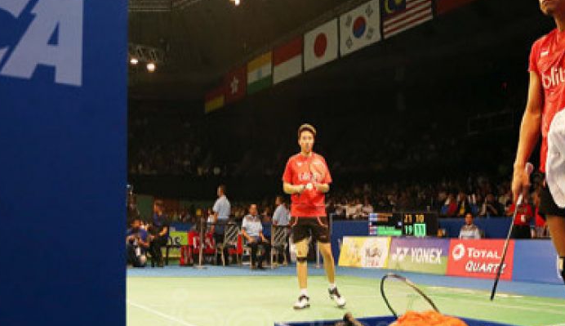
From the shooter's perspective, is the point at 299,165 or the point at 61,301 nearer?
the point at 61,301

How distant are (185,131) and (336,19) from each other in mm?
17085

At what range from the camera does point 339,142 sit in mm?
28140

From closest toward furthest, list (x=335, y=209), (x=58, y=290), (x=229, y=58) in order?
(x=58, y=290)
(x=335, y=209)
(x=229, y=58)

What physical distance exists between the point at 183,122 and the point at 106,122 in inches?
1238

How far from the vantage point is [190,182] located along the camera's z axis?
30.1 meters

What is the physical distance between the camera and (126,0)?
1.68 meters

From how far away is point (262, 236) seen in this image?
15135 mm

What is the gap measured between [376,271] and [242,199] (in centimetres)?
1544

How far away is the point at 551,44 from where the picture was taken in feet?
9.99

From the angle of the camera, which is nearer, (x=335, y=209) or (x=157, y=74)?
(x=335, y=209)

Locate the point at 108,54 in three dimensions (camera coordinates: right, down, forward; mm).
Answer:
(-451, -281, 1550)

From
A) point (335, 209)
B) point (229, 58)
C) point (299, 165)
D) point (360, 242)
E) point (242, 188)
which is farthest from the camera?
point (242, 188)

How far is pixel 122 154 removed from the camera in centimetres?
154

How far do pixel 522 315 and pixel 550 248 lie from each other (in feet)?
15.2

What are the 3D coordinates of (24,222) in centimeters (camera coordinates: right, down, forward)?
(-62, 14, 141)

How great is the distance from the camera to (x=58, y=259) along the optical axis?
1444 mm

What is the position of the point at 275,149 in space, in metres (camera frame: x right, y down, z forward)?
(-0.34, -0.63, 29.36)

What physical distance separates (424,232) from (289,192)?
7.45 m

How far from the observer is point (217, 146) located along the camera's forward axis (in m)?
31.6

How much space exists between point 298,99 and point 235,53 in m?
4.26

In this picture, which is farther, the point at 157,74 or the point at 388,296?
the point at 157,74

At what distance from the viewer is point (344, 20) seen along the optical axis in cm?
1645
